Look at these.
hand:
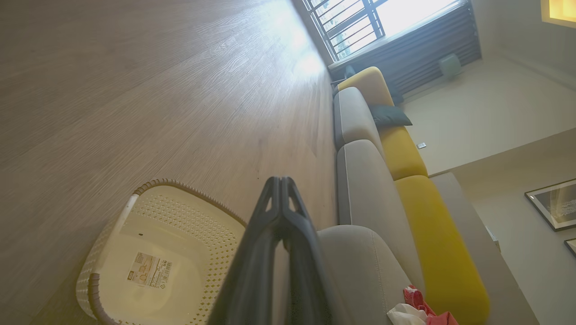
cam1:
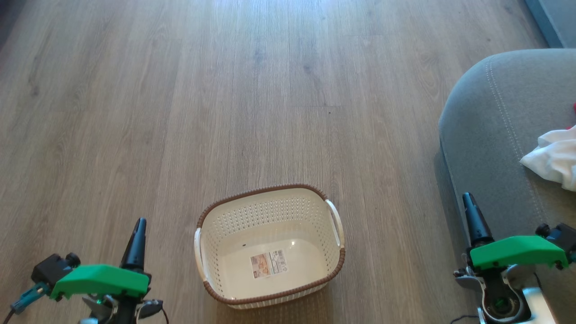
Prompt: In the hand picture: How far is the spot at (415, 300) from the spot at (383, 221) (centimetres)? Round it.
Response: 58

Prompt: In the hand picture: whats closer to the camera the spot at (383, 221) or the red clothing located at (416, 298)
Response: red clothing located at (416, 298)

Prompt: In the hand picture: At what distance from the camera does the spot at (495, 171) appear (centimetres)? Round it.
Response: 210

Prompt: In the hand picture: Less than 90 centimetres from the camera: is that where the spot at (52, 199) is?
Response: yes

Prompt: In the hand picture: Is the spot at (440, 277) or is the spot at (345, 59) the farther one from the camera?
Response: spot at (345, 59)

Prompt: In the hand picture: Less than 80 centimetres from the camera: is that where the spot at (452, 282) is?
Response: no

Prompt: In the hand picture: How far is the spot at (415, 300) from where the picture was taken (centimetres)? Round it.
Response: 63

